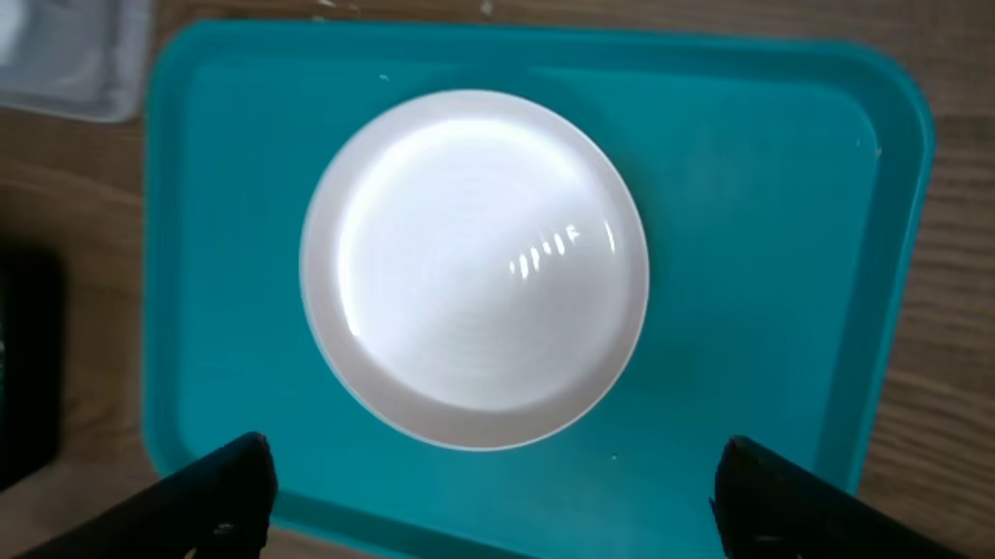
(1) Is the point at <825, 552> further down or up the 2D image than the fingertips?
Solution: Down
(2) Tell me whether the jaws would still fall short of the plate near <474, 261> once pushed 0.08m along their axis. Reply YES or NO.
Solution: YES
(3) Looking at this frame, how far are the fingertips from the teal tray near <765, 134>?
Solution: 0.221m
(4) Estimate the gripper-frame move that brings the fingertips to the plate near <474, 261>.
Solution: Left 0.011m, down 0.036m, forward 0.185m
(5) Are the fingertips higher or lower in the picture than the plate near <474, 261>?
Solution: Lower
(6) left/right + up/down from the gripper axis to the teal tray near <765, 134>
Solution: Right 0.129m, up 0.034m
